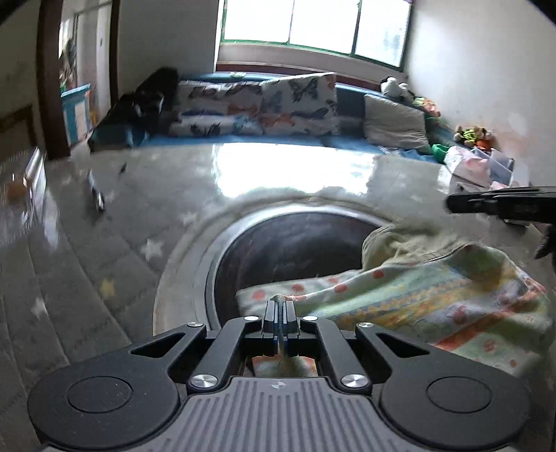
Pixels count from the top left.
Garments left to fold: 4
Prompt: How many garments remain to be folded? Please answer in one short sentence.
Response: There are 4 garments left to fold.

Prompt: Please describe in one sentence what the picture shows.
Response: A black gripper is positioned over a pale patterned garment on a dark table, with a cushioned seat and bright windows in the background.

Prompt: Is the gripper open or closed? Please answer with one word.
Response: Closed

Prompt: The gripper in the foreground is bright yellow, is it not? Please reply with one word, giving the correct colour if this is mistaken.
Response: Black

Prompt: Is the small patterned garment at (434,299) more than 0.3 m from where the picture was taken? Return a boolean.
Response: false

